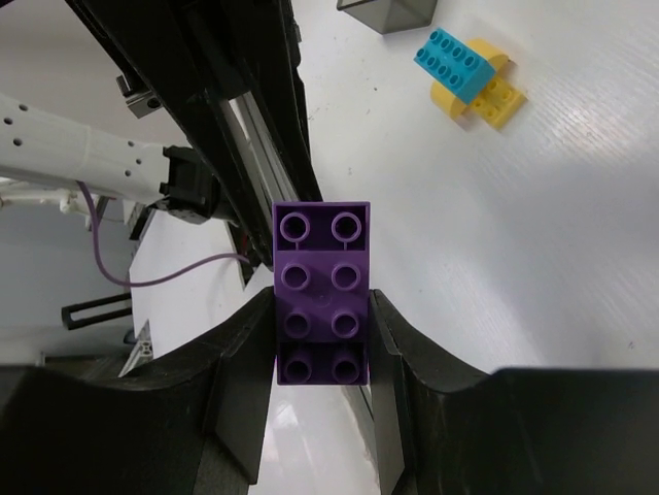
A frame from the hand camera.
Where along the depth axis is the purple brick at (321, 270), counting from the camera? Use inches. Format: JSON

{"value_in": 5.0}

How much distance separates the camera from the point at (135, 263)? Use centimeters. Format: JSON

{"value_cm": 104.8}

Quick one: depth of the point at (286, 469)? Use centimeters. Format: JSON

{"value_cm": 46.5}

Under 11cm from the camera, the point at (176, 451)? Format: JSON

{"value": true}

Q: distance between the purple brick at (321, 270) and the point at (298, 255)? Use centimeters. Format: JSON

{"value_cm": 0.9}

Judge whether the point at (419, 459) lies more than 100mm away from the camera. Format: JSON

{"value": false}

